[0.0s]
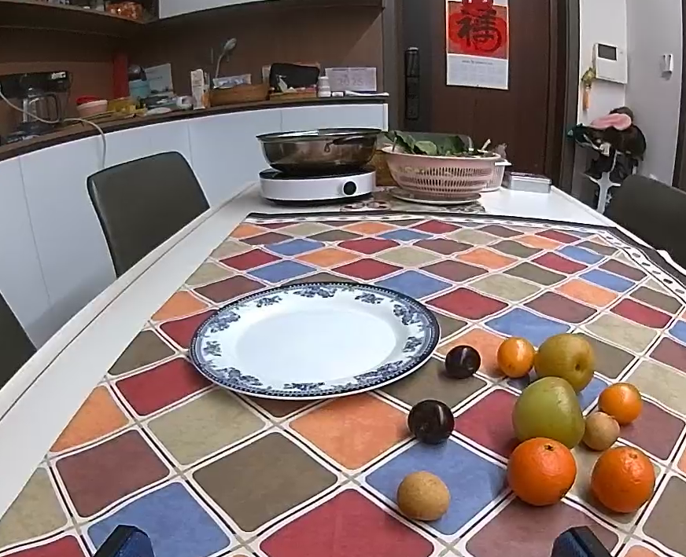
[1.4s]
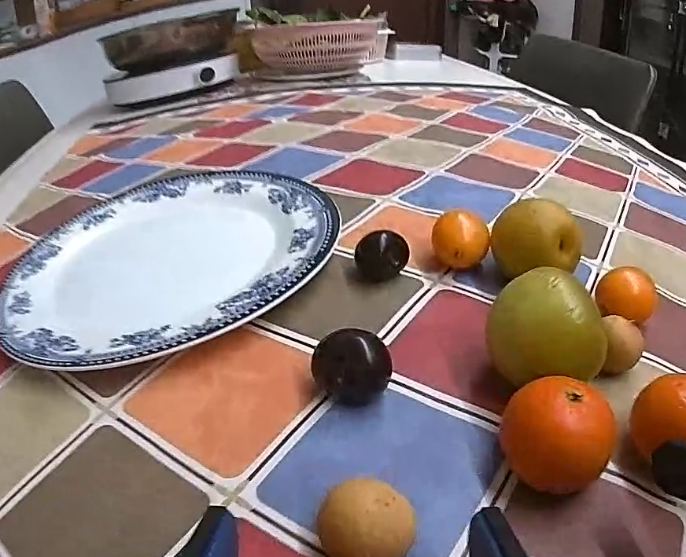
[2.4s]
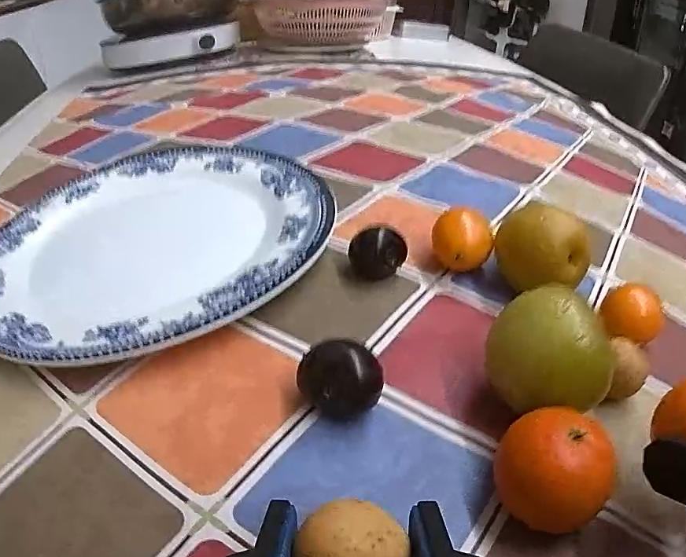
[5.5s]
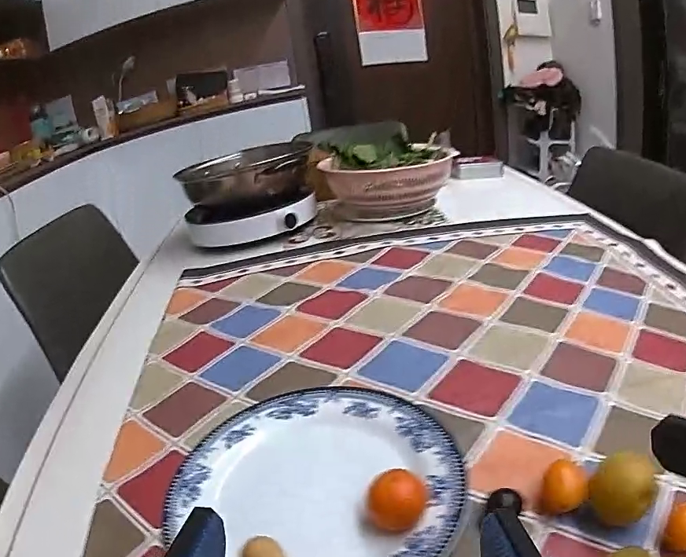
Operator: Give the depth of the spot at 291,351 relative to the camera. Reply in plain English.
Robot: Measured from the camera, the spot at 291,351 is 0.509 metres away.
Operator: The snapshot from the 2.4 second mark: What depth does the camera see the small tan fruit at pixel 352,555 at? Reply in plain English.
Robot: Along the camera's viewing axis, the small tan fruit at pixel 352,555 is 0.089 metres out.
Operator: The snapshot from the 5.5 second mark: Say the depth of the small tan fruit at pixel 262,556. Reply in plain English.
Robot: The photo places the small tan fruit at pixel 262,556 at a depth of 0.249 metres.
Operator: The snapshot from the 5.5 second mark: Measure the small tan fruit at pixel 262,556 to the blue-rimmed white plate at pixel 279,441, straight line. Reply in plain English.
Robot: The real-world distance between the small tan fruit at pixel 262,556 and the blue-rimmed white plate at pixel 279,441 is approximately 0.126 metres.
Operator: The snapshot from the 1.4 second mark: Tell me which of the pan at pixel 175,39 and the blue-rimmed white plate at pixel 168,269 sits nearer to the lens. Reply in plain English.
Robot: In the depth comparison of the pan at pixel 175,39 and the blue-rimmed white plate at pixel 168,269, the closer one is the blue-rimmed white plate.
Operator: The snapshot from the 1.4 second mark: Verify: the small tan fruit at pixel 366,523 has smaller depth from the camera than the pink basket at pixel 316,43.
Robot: yes
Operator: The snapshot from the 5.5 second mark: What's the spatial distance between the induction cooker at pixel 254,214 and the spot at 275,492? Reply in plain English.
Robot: The actual distance between the induction cooker at pixel 254,214 and the spot at 275,492 is close to 0.568 metres.
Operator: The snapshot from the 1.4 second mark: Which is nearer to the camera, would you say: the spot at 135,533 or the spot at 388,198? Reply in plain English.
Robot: Out of the spot at 135,533 and the spot at 388,198, closest to the camera is the spot at 135,533.
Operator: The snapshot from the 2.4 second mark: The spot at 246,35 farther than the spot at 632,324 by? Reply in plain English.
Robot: The front-to-back separation from the spot at 632,324 back to the spot at 246,35 is 0.640 metres.
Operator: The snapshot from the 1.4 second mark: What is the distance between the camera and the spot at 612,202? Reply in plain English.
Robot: The depth of the spot at 612,202 is 0.359 metres.
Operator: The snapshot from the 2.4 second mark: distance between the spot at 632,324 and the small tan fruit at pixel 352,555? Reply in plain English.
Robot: A string stretched from the spot at 632,324 to the small tan fruit at pixel 352,555 would measure 0.174 metres.
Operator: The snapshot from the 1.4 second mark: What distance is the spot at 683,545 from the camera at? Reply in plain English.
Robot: The estimated depth of the spot at 683,545 from the camera is 0.118 metres.
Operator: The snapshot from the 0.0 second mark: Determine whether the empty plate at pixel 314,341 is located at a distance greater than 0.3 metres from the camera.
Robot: yes
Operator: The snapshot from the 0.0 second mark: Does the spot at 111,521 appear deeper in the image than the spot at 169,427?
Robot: no
